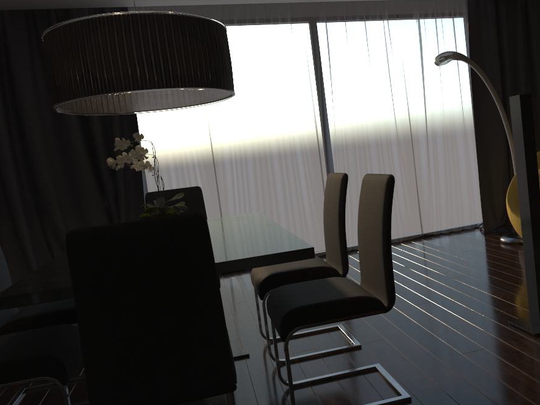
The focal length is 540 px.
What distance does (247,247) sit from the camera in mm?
2116

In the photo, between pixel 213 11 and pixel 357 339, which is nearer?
pixel 357 339

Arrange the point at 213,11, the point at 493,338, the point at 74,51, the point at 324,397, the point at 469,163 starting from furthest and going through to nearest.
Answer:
the point at 469,163
the point at 213,11
the point at 493,338
the point at 324,397
the point at 74,51

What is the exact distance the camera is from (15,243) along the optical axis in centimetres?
478

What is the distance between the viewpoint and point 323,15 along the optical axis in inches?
218

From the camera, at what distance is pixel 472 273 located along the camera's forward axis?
414 centimetres

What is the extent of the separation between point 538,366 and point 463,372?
0.34 m

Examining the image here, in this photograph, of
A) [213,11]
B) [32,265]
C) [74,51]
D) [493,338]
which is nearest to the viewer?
[74,51]

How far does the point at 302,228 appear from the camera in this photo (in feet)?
18.3

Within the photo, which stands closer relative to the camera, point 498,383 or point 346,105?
point 498,383

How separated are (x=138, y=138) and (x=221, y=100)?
0.63m

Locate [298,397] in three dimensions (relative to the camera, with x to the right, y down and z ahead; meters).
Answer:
(0.13, 0.89, 2.47)

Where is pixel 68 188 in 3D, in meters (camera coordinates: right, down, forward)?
(-1.75, -0.13, 4.94)

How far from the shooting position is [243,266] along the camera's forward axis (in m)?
1.88

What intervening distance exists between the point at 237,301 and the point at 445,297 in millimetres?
1636

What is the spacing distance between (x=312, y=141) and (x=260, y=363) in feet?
10.0

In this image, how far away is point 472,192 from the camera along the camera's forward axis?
6092mm

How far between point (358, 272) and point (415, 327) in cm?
162

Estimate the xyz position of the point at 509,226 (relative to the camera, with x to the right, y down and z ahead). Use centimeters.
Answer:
(275, 28, 594)

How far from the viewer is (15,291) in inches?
73.0

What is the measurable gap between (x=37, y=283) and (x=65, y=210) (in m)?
3.15

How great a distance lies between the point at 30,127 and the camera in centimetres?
476

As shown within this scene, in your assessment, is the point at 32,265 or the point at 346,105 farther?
the point at 346,105
